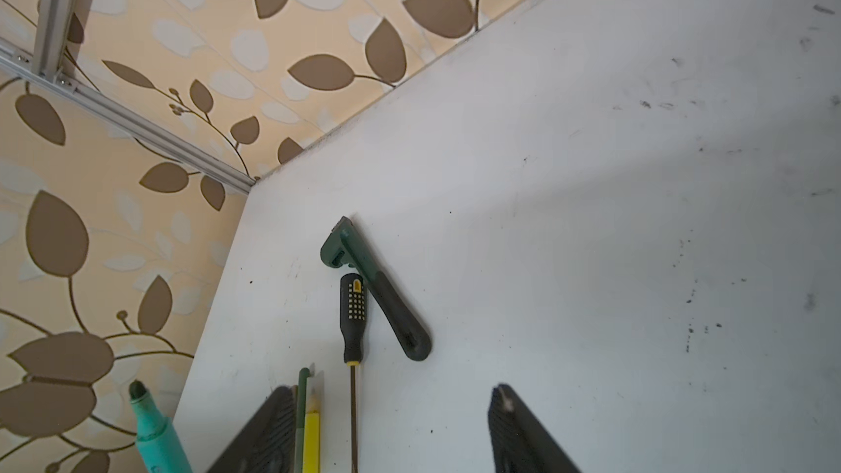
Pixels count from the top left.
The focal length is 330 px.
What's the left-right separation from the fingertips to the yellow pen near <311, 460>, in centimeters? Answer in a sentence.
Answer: The side-to-side move that centers the gripper on the yellow pen near <311, 460> is 7.8 cm left.
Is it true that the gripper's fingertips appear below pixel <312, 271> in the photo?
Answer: Yes.
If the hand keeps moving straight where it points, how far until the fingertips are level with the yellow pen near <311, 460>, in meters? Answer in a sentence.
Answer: Along the gripper's pointing direction, the yellow pen near <311, 460> lies ahead of the fingertips by 0.131 m.
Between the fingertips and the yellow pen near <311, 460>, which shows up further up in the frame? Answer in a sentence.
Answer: In the frame, the fingertips appear further up.
